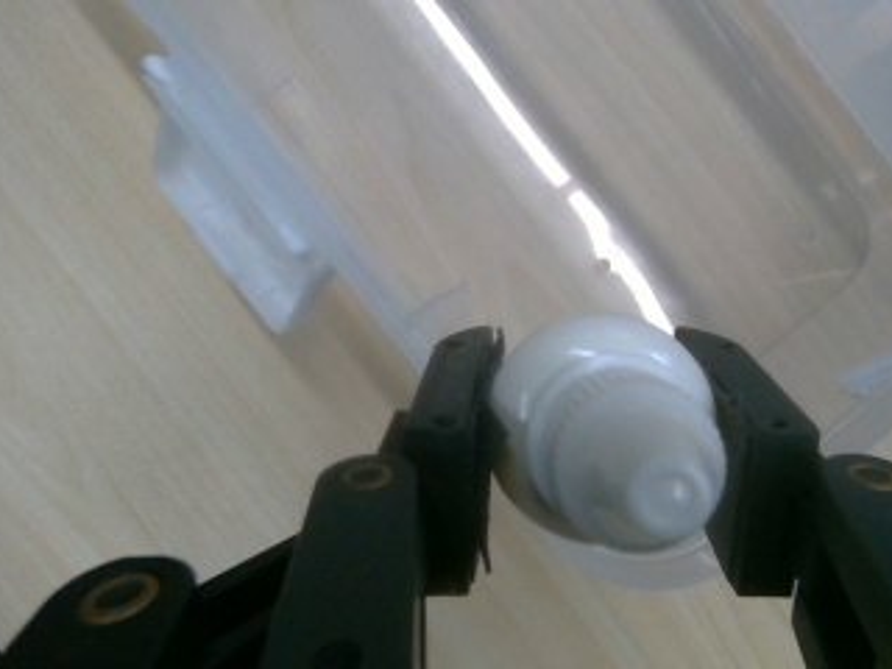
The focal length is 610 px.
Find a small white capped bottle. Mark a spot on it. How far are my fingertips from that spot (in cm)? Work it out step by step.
Where the fingertips would meet: at (573, 369), depth ≈ 11.2 cm
Small white capped bottle: at (606, 425), depth ≈ 7.4 cm
Ahead = object depth - fingertip depth = 7.4 - 11.2 = -3.8 cm
Right of the fingertips ≈ 0.1 cm
Down from the fingertips ≈ 0.5 cm
Distance = √(ahead² + right² + down²) = √((-3.8)² + 0.1² + 0.5²) = 3.8 cm
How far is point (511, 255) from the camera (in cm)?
25.4
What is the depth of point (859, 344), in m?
0.262
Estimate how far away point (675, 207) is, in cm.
25.8
